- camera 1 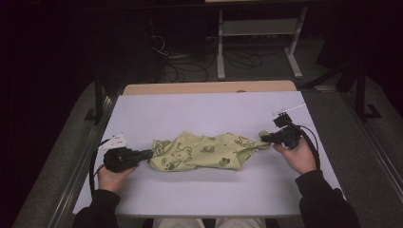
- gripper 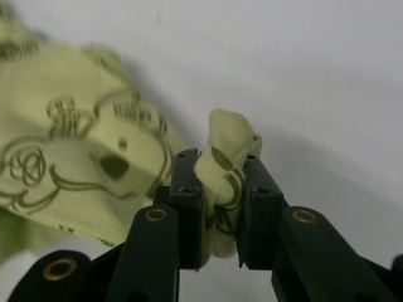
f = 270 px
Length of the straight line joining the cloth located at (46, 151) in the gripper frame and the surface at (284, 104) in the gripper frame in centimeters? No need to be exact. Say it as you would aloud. thirteen centimetres
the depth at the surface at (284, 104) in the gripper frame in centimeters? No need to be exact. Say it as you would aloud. seventeen centimetres
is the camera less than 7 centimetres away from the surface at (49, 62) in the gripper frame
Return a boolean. false
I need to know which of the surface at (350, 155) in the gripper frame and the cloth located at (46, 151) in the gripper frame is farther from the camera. the surface at (350, 155) in the gripper frame
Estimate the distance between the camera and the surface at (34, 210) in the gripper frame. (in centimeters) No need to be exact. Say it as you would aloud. eleven centimetres
